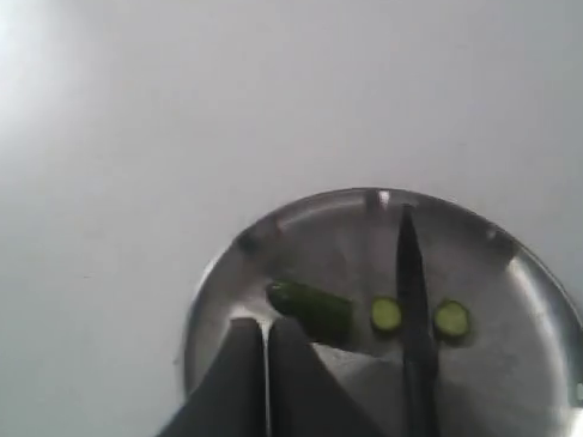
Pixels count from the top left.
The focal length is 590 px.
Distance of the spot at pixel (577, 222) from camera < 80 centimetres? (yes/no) yes
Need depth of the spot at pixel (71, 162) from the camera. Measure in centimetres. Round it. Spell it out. fifty-one centimetres
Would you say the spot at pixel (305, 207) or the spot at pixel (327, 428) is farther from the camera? the spot at pixel (305, 207)
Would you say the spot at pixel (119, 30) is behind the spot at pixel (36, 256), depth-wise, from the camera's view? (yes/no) yes
